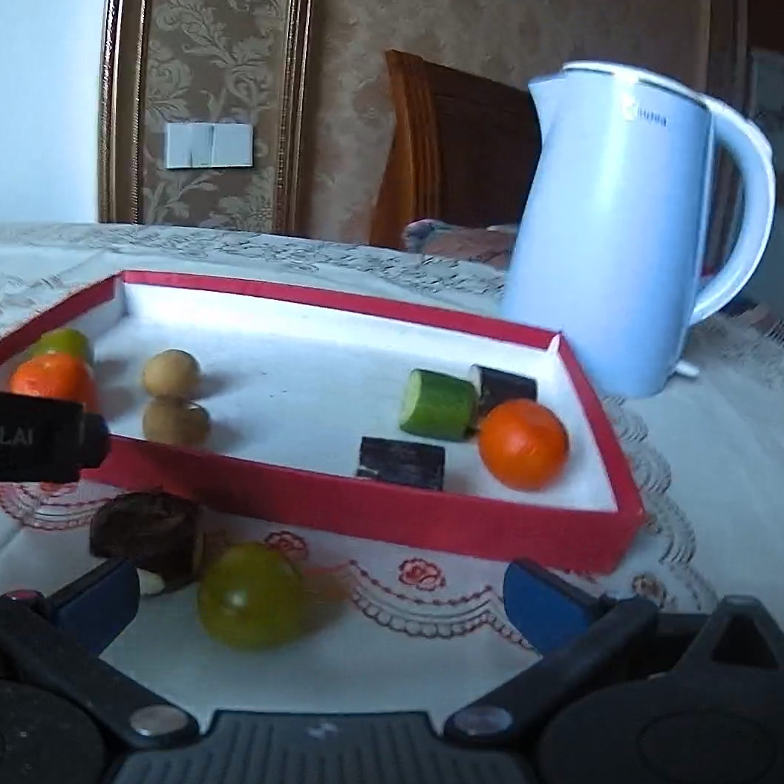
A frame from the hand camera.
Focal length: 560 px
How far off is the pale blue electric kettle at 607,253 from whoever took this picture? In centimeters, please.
approximately 32.4 cm

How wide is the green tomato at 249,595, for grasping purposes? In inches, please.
approximately 1.3 in

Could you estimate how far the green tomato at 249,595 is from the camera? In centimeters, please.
approximately 15.1 cm

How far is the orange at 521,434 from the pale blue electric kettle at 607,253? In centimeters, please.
approximately 18.6 cm

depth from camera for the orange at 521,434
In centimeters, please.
approximately 23.0 cm

